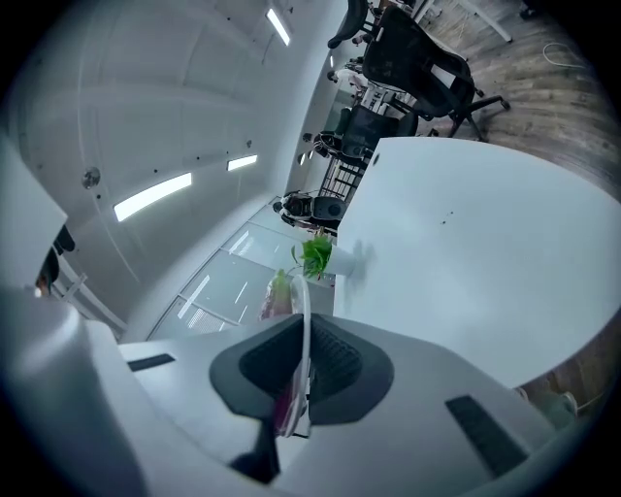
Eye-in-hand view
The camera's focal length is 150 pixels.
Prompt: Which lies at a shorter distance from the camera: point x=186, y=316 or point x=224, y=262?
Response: The closer one is point x=186, y=316.

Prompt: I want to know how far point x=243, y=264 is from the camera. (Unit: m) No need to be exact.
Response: It's about 2.6 m away.

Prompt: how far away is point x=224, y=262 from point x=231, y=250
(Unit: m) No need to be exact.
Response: It's about 0.3 m.

